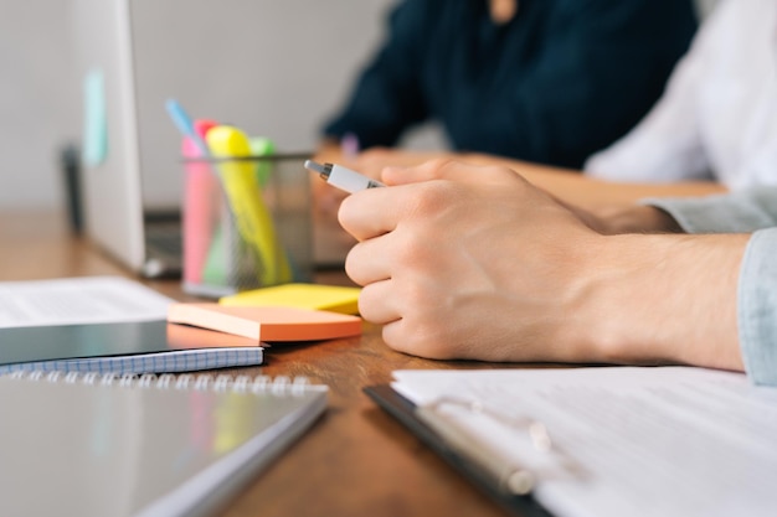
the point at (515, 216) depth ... 76.2 cm
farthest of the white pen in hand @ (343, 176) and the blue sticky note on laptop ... The blue sticky note on laptop
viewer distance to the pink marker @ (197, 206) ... 97.0 cm
